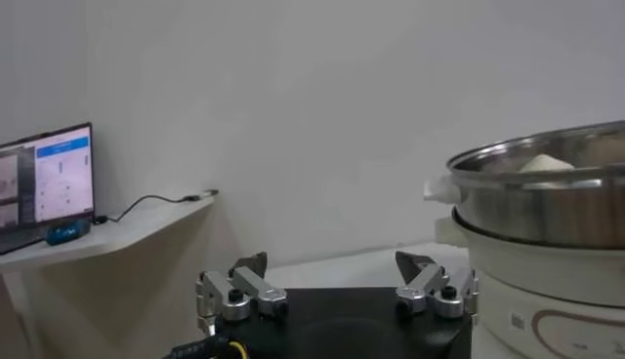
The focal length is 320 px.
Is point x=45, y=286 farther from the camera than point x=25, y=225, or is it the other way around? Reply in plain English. Between point x=45, y=286 and point x=25, y=225, the one lying at greater depth is point x=45, y=286.
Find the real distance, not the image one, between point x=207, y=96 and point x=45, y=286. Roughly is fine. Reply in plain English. Point x=45, y=286 lies at a distance from point x=207, y=96 of about 768 mm.
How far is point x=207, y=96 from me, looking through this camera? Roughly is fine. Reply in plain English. Point x=207, y=96 has a depth from the camera of 766 mm.
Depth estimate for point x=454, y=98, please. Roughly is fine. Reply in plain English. The depth of point x=454, y=98 is 685 mm.
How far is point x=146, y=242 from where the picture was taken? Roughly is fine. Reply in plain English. Point x=146, y=242 sits 864 mm from the camera.
